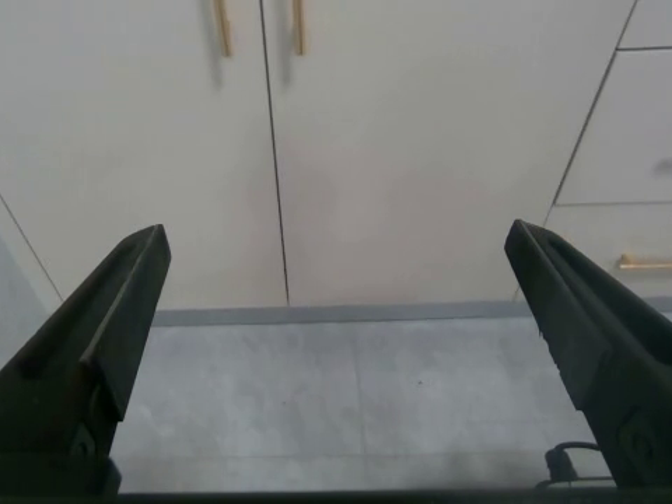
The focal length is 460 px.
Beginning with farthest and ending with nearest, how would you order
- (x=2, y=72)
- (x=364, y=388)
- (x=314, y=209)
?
(x=364, y=388), (x=314, y=209), (x=2, y=72)

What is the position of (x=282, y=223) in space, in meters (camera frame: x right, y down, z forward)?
(-0.080, -0.042, 0.667)

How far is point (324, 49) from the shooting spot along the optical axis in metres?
0.51

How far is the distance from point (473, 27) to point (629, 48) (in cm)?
18.6

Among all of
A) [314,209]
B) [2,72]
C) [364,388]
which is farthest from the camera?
[364,388]

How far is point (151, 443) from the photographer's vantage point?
70.0 centimetres

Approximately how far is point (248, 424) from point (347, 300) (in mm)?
261

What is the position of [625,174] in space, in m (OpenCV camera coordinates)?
(0.395, -0.107, 0.655)

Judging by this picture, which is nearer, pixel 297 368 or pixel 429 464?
pixel 429 464

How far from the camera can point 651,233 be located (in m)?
0.73

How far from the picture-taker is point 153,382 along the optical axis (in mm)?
772

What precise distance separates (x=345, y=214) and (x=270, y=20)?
27.7 cm

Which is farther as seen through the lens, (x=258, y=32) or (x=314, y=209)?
(x=314, y=209)

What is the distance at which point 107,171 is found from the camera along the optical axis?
581 mm

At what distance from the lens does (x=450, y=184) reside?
0.65 metres

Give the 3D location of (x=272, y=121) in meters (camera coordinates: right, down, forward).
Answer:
(-0.079, -0.160, 0.559)

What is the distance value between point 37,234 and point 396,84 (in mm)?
539

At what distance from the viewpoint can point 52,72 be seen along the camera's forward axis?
49.2cm

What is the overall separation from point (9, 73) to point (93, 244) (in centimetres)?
25.2

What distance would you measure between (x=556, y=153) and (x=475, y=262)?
0.20 meters

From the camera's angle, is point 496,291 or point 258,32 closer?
point 258,32

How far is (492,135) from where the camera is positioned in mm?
601

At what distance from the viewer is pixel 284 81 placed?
52.7 centimetres
